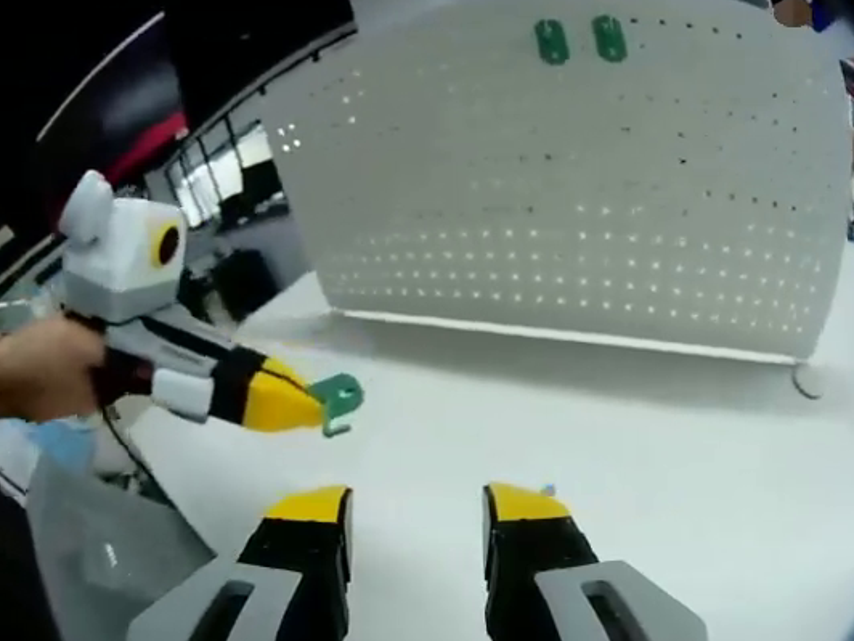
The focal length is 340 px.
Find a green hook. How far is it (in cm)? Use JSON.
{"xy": [336, 397], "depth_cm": 18.4}
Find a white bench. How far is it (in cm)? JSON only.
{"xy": [668, 461], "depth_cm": 20.5}
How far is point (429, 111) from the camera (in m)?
0.290
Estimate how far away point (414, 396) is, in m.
0.357
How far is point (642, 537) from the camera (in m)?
0.166
